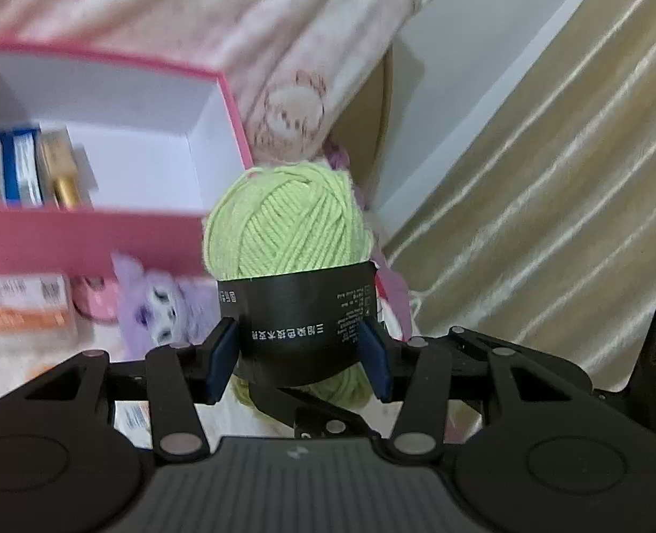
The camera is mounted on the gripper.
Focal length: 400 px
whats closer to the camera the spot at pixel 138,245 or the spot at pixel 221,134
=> the spot at pixel 138,245
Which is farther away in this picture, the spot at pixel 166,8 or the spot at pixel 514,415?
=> the spot at pixel 166,8
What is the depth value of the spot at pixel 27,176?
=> 290 mm
